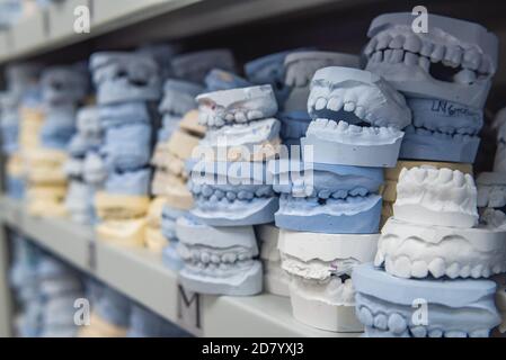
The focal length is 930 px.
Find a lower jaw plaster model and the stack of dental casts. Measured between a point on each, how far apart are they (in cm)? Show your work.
Lower jaw plaster model: pixel (429, 317), depth ≈ 44.4 cm
Stack of dental casts: pixel (337, 190), depth ≈ 48.5 cm
Difference across the image ≈ 7.2 cm
Depth difference = 48.5 - 44.4 = 4.1 cm
Total distance = √(difference across the image² + depth difference²) = √(7.2² + 4.1²) = 8.3 cm
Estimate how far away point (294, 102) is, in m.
0.562
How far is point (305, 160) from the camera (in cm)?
49.0
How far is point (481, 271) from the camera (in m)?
0.447
